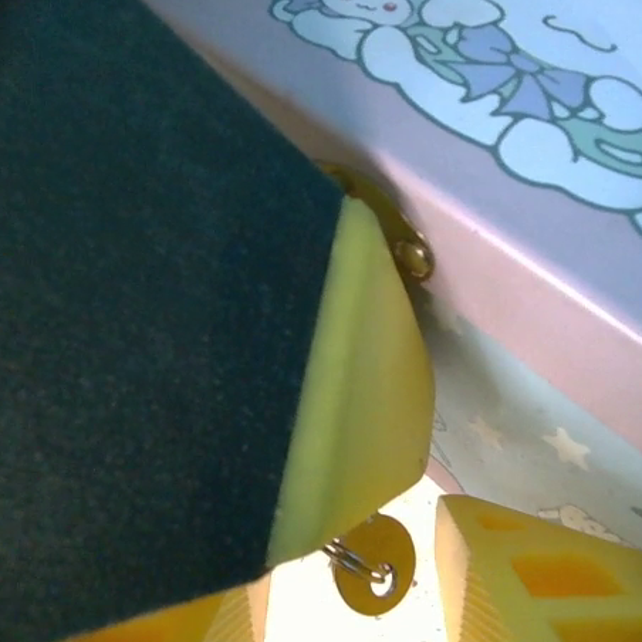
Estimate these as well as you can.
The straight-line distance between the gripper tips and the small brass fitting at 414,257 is 47 mm.
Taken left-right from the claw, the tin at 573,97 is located 27 mm right.
